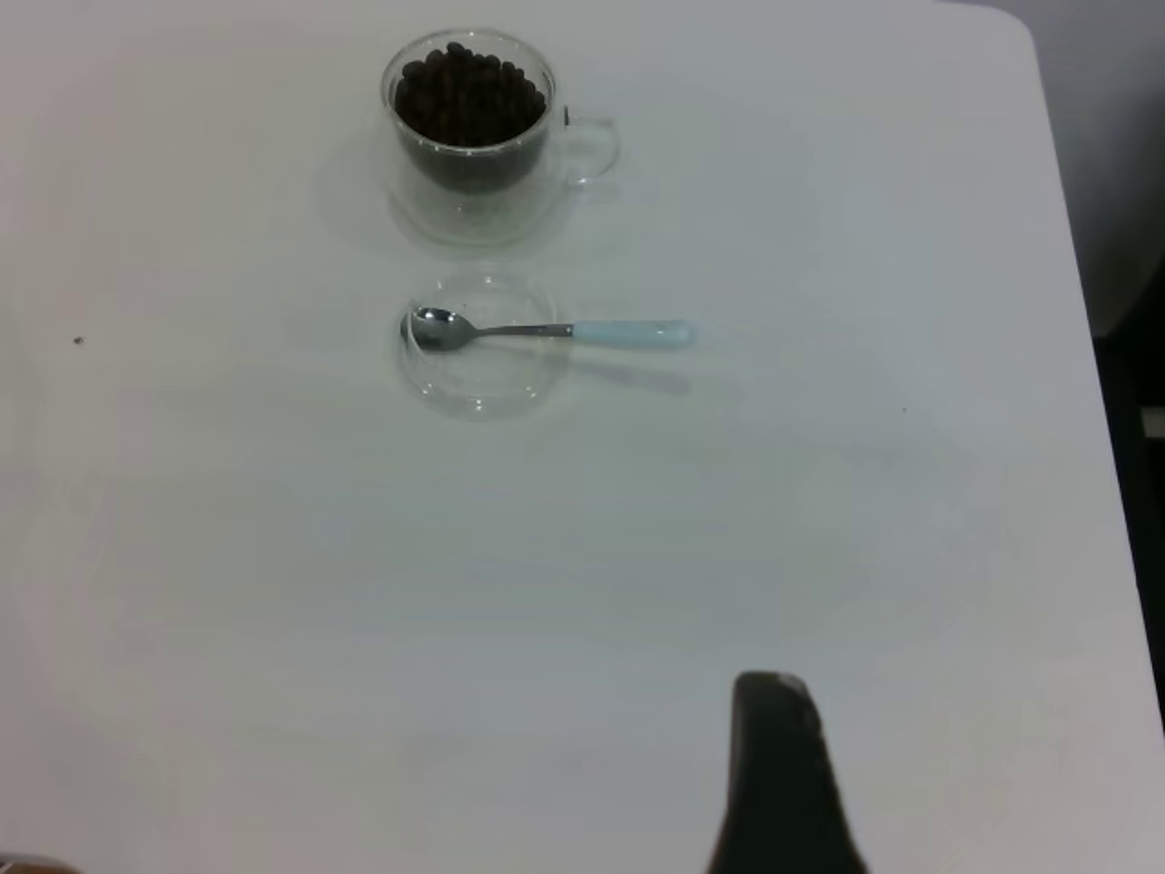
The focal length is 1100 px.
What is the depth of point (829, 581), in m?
0.503
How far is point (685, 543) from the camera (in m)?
0.509
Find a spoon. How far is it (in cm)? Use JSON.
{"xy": [439, 328], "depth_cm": 55.3}
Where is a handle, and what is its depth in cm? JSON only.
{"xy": [621, 335], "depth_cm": 56.2}
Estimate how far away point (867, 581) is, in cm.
50.4
